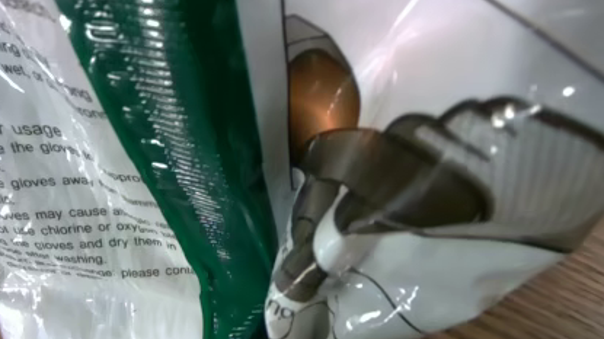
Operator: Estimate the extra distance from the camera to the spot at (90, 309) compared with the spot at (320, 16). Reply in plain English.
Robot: Around 2.8 inches, I think.
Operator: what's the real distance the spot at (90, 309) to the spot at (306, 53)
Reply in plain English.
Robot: I get 4.2 inches.
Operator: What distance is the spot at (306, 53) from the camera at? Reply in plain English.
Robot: 2.8 inches from the camera.
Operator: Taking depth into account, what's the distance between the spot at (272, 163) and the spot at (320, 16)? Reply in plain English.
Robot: Straight line: 1.2 inches.
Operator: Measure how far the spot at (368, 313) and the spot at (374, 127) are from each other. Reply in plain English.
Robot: Estimated: 1.1 inches.
